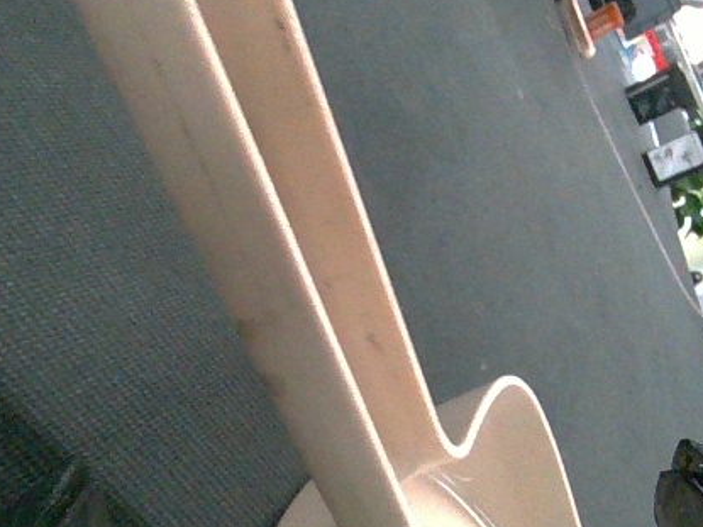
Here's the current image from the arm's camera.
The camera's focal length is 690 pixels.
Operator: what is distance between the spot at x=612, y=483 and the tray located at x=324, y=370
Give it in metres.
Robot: 0.428 m
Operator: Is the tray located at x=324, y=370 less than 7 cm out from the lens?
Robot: no
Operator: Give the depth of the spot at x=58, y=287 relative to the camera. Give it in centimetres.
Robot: 16.7 cm
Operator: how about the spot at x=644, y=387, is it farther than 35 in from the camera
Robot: no
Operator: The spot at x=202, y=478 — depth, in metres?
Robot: 0.179 m
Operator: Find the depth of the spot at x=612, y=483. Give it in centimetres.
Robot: 46.9 cm
